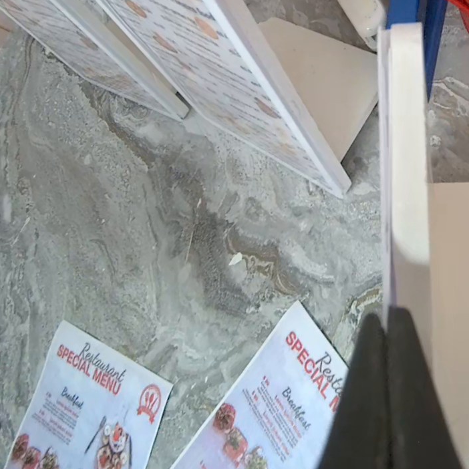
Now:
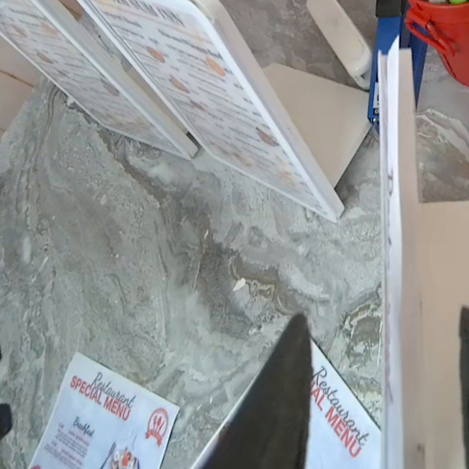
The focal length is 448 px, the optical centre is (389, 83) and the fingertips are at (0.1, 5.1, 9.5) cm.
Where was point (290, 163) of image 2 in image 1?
[292, 136]
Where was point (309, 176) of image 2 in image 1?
[313, 150]
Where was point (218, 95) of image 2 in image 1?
[211, 59]
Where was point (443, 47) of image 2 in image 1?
out of view
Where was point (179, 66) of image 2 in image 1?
[164, 23]
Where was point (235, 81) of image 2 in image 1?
[229, 45]
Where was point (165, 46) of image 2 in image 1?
[146, 0]
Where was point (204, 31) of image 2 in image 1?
out of view
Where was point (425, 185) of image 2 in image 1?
[443, 163]
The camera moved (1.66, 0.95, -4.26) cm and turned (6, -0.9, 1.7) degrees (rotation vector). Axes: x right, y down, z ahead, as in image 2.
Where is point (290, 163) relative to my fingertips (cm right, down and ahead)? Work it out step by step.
Match in image 1: (292, 136)
Lens distortion: small, but non-square pixels can throw off triangulation
Depth by eye ≈ 32.7 cm
Right of the camera ≈ -7.3 cm
Down from the camera ≈ 5.5 cm
Offset = (right, down, depth) - fingertips = (-7.3, 5.5, 32.7) - (0.1, 5.1, 9.5) = (-7.4, 0.4, 23.2) cm
Is that point where the fingertips would close? no
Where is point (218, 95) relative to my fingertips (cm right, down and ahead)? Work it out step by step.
Match in image 1: (211, 59)
Lens distortion: small, but non-square pixels can throw off triangulation
Depth by eye ≈ 29.6 cm
Right of the camera = (x - centre x) * depth / focal length = (218 - 389) * 29.6 / 448 = -11.3 cm
Down from the camera = (y - centre y) * depth / focal length = (95 - 83) * 29.6 / 448 = 0.8 cm
Offset = (right, down, depth) - fingertips = (-11.3, 0.8, 29.6) - (0.1, 5.1, 9.5) = (-11.4, -4.3, 20.1) cm
Is that point where the fingertips would close? no
